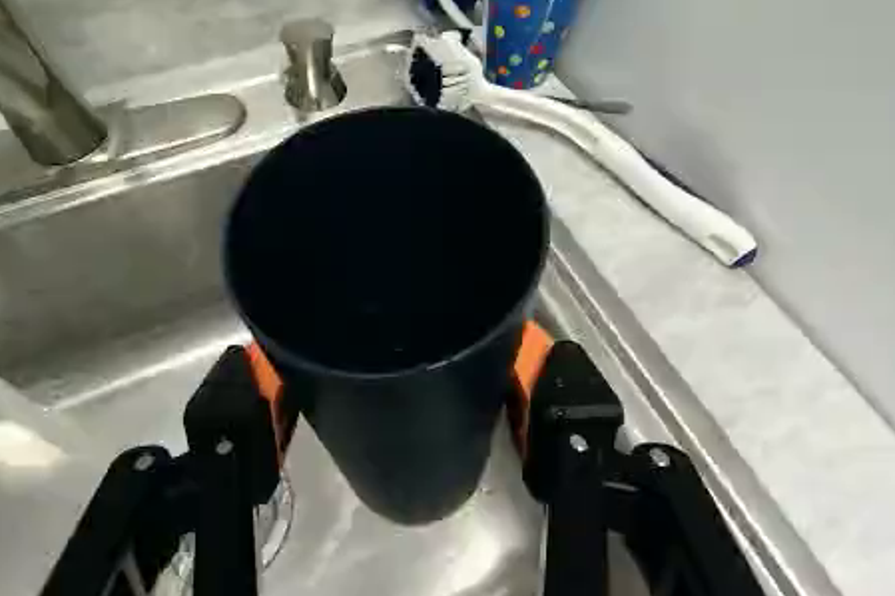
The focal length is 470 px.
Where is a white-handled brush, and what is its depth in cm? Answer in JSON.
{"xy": [443, 76], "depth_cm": 36.0}
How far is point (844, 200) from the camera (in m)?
0.26
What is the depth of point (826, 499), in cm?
24.5
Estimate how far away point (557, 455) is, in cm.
11.9
